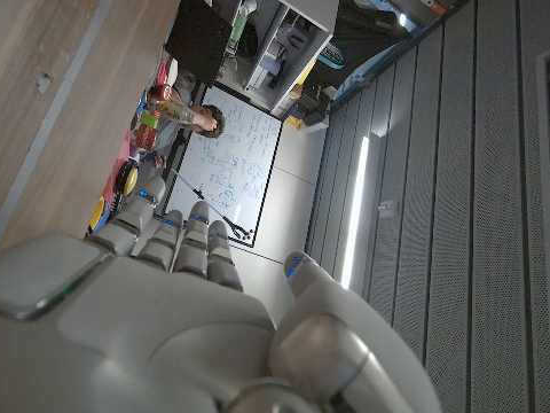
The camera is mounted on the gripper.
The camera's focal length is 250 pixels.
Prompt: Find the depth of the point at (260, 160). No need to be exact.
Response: 8 ft

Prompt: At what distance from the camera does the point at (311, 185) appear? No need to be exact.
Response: 9 ft

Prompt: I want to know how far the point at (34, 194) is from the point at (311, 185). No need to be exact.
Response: 9 ft

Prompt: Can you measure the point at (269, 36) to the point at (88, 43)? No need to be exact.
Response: 7 ft

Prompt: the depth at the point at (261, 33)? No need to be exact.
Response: 7 ft

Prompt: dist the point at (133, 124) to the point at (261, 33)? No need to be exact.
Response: 7 ft

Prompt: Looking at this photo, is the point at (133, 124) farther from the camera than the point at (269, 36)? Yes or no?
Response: no

